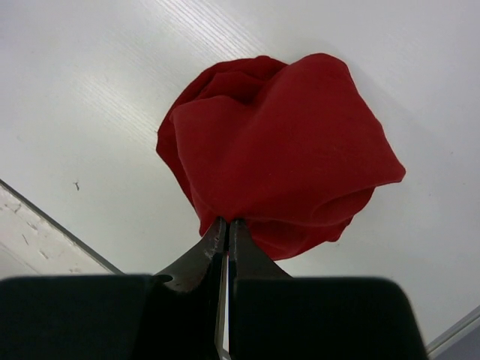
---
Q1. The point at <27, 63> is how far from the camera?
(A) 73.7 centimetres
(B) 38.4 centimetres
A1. (B)

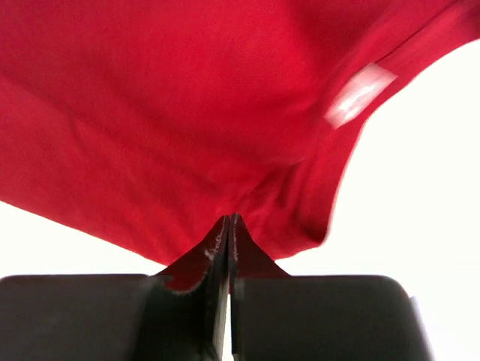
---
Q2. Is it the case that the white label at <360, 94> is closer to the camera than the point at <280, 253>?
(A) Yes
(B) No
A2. (A)

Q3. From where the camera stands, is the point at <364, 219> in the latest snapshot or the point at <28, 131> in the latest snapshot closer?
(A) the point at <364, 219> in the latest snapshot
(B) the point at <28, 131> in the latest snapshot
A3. (B)

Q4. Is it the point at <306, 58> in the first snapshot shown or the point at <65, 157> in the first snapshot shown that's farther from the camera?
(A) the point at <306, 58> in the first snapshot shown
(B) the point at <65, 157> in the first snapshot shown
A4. (B)

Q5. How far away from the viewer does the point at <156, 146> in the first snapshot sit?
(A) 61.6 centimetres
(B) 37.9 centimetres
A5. (B)

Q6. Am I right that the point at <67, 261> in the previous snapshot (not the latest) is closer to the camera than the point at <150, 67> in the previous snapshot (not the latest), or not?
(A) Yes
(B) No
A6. (B)

